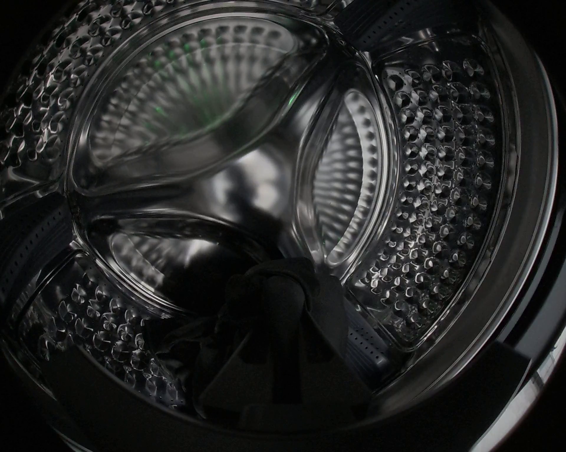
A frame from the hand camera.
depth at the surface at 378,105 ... 18.4 centimetres
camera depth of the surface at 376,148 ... 24.2 centimetres
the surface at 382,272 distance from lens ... 24.1 centimetres
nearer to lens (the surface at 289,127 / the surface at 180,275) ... The surface at 289,127
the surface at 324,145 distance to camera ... 16.3 centimetres
